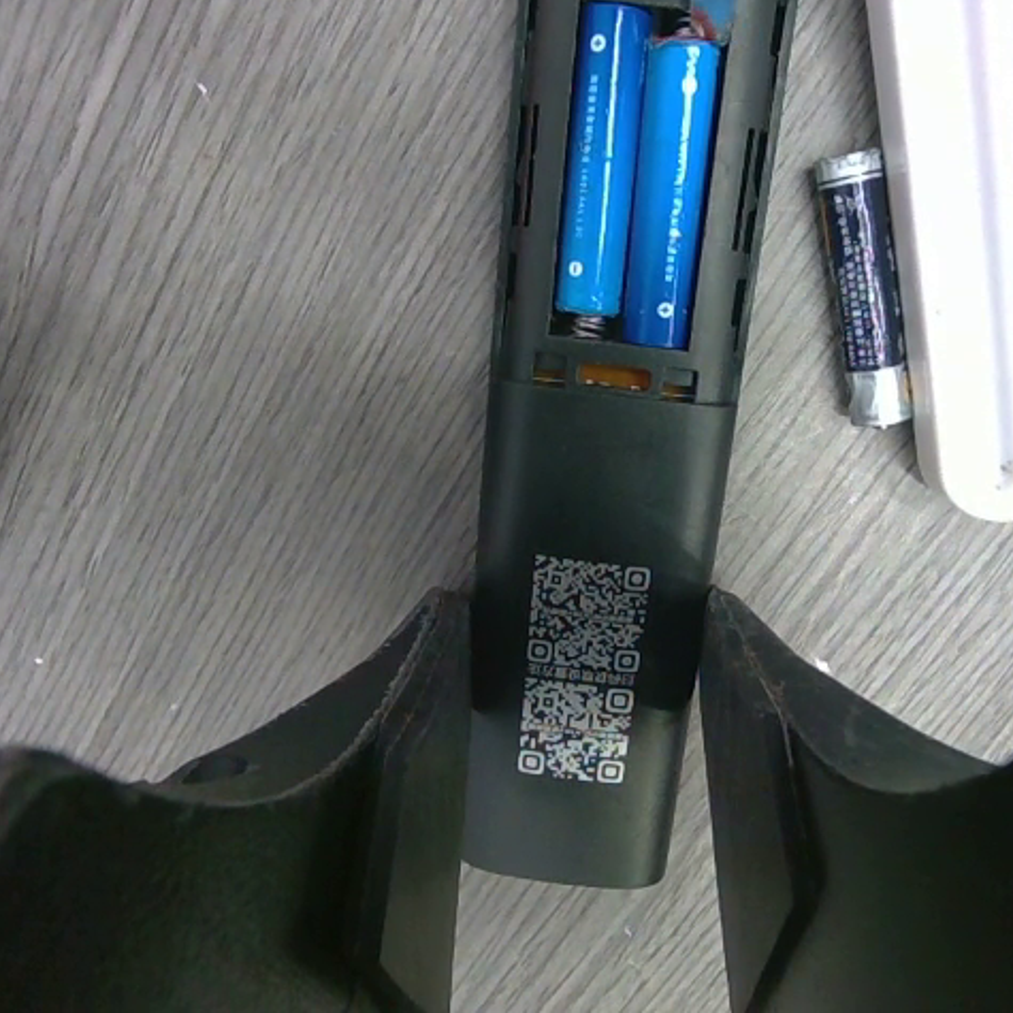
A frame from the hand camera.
est. length of the bright blue battery near (683, 65)	0.042 meters
distance camera to the bright blue battery near (683, 65)	0.114 meters
